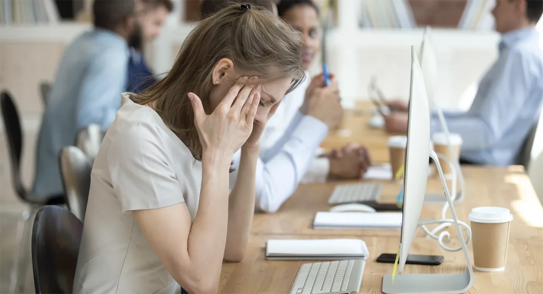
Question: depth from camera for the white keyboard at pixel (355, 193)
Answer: 2.26 m.

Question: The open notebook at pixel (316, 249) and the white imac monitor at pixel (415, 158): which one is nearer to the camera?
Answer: The white imac monitor.

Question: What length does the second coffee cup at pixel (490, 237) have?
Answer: 0.11 m.

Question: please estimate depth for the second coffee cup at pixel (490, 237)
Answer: 1.66 m.

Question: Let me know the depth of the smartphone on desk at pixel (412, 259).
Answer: 1.72 m.

